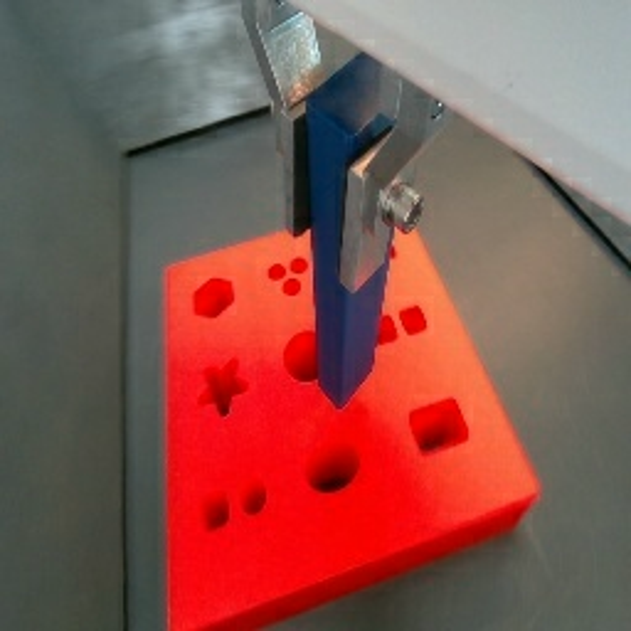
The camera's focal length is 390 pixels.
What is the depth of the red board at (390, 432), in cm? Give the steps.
Physical size ≈ 23.5 cm
Edge pixels: (168, 432), (511, 432)
Size in pixels = 511 - 168 = 343 px
Depth = focal length × physical size / size in pixels = 390 × 23.5 / 343 = 26.7 cm
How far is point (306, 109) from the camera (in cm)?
12.0
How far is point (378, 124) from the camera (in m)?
0.114
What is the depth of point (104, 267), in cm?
40.3
